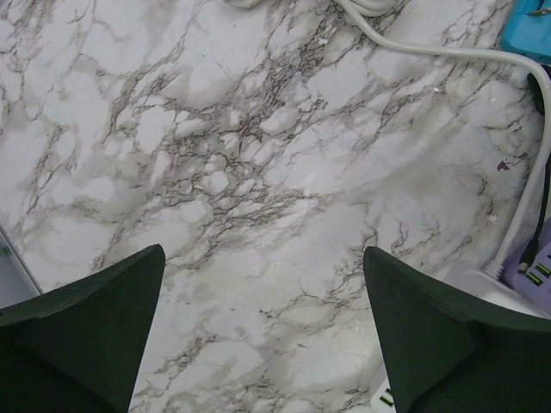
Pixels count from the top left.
If this image loads line by line from the bottom up, which of the marble @ x=255, y=141 or the purple power strip @ x=535, y=286 appears on screen first? The purple power strip.
If this photo were rotated a quarter turn counterclockwise, would the marble @ x=255, y=141 end up below or above the purple power strip @ x=535, y=286? Below.
If the purple power strip @ x=535, y=286 were pushed straight away from the marble @ x=255, y=141, which way would it move from the camera's view, left or right? Right.
